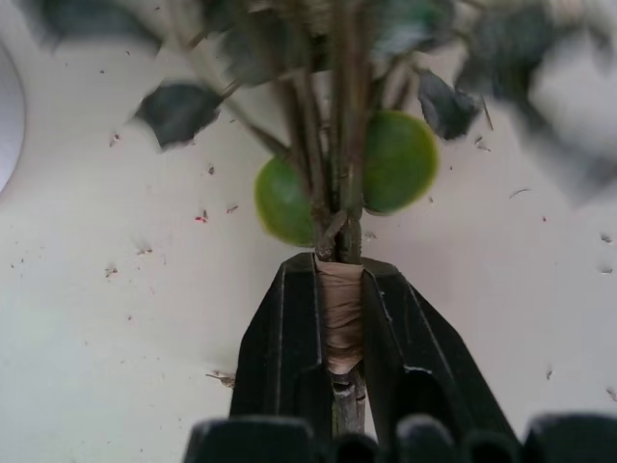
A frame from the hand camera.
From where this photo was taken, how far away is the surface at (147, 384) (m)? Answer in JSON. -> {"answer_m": 0.126}
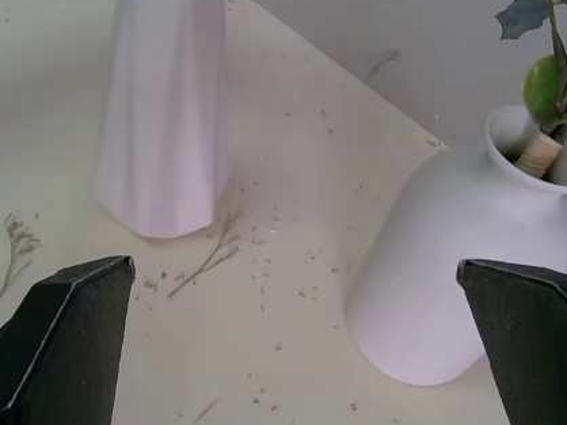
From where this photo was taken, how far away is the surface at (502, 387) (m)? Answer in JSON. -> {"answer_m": 0.093}
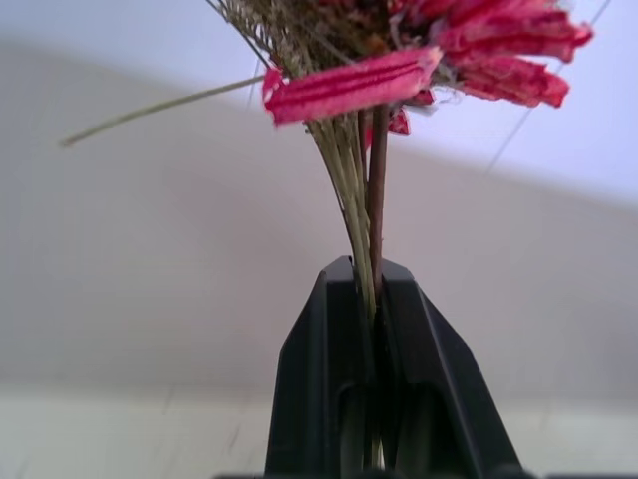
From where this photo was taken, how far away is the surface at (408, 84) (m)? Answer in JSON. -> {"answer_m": 0.064}
